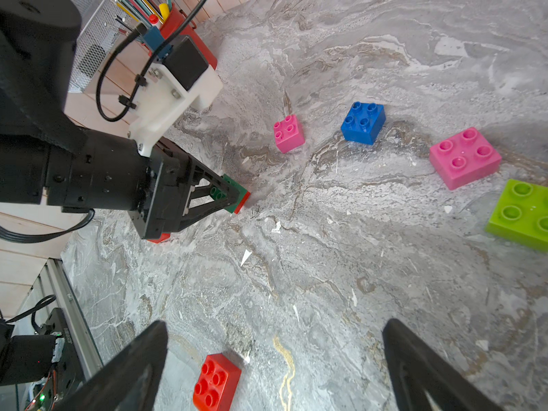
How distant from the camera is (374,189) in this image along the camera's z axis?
21.9cm

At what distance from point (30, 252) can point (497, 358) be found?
847mm

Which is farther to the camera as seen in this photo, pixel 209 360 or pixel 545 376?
pixel 209 360

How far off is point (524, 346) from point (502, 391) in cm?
2.8

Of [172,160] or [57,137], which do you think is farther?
[172,160]

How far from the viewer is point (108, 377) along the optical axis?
67 mm

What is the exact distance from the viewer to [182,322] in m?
0.288

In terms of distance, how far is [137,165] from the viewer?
0.581ft

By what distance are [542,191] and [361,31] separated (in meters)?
0.273

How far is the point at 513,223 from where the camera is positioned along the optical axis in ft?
0.472

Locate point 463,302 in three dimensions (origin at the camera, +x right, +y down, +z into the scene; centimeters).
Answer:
(13.1, 6.2, 15.7)

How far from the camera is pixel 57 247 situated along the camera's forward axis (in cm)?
59.8

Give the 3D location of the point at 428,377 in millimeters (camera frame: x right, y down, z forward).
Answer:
(46, 48, 68)

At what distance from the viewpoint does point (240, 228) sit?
11.60 inches

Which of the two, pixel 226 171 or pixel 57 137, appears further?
pixel 226 171

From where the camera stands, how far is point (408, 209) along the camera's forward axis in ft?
0.646

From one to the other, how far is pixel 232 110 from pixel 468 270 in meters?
0.380

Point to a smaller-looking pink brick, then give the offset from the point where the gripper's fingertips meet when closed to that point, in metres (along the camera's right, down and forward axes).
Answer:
(288, 133), offset (0.016, -0.132, 0.182)
